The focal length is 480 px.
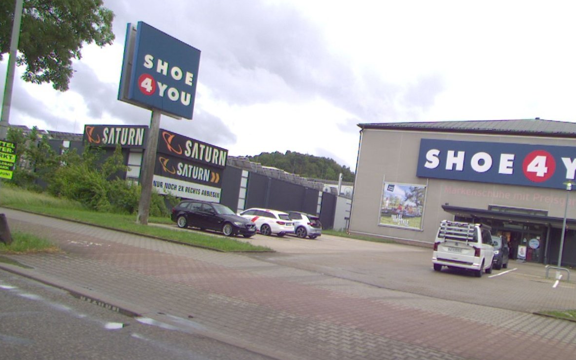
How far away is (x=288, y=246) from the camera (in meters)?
22.3

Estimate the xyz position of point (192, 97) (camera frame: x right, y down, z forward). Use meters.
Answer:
(-4.08, -3.43, 22.73)

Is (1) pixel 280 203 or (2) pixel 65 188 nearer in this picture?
(2) pixel 65 188

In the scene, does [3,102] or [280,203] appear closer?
[3,102]

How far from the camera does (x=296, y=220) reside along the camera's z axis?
30547mm

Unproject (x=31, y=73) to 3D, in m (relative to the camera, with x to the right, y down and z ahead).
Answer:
(-9.05, -3.58, 19.44)

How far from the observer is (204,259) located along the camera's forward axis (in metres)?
13.4

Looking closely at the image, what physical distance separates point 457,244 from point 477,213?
1884cm

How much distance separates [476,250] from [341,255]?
5.84 m

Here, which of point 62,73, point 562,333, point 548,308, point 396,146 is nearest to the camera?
point 562,333

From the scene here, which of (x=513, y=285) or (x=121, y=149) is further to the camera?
(x=121, y=149)

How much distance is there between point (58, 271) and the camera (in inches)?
385

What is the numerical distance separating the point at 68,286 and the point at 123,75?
1415 cm

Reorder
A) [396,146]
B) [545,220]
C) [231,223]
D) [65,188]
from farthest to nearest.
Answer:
[396,146], [545,220], [65,188], [231,223]

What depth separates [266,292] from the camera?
361 inches

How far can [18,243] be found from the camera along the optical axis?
38.4ft

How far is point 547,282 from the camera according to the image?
19.5 meters

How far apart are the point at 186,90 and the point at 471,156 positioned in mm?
26271

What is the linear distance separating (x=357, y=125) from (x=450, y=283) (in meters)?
32.7

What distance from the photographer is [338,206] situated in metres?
63.7

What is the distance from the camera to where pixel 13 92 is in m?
12.9

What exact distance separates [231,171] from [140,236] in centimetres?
2740

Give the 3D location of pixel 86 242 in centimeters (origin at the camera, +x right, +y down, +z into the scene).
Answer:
(-553, 173, 1443)
